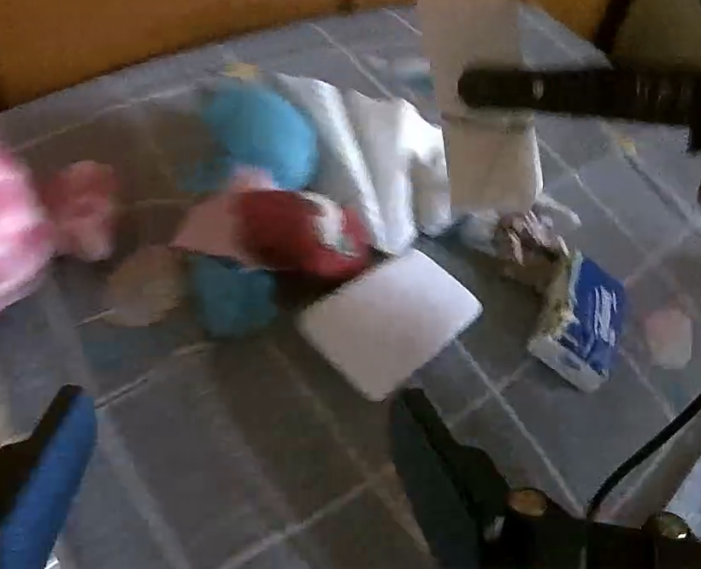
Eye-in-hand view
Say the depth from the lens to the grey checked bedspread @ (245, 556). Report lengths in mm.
The grey checked bedspread @ (245, 556) sits about 216 millimeters away.
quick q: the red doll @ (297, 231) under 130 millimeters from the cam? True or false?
False
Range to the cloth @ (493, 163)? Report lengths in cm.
Roughly 21.4 centimeters from the viewpoint.
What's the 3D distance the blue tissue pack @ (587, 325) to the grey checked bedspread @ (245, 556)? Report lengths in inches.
9.0 inches or so.
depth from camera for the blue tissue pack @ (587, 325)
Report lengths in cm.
Maybe 29.8 centimeters.
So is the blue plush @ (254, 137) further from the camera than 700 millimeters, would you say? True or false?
False
